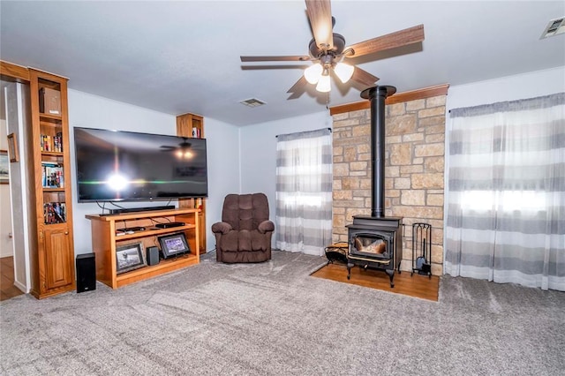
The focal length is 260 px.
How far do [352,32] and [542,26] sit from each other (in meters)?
1.50

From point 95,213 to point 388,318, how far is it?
3779 mm

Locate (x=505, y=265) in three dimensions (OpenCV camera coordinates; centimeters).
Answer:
(266, 92, 307)

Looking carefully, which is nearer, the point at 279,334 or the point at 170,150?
the point at 279,334

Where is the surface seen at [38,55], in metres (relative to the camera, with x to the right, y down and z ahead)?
(-2.26, -1.23, 2.39)

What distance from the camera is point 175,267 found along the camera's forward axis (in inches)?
145

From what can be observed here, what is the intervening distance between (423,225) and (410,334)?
5.89ft

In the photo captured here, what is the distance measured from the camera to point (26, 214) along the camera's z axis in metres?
2.87

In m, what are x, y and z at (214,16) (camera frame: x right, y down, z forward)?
(-0.50, -1.26, 1.89)

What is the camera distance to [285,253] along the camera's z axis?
4.51 m

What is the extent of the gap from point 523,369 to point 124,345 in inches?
109

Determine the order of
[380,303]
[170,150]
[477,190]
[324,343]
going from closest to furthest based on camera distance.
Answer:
1. [324,343]
2. [380,303]
3. [477,190]
4. [170,150]

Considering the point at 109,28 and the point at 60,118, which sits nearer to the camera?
the point at 109,28

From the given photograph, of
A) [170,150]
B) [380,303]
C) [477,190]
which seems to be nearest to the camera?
[380,303]

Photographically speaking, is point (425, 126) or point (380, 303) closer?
point (380, 303)

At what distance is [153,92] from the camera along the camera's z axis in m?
3.34

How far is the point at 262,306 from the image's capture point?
2533mm

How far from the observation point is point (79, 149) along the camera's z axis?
301 centimetres

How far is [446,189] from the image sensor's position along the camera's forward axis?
3.44 m

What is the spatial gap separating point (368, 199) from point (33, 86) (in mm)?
4243

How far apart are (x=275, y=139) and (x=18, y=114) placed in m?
3.47

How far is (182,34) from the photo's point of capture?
2115 mm

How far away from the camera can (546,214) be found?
2873 millimetres
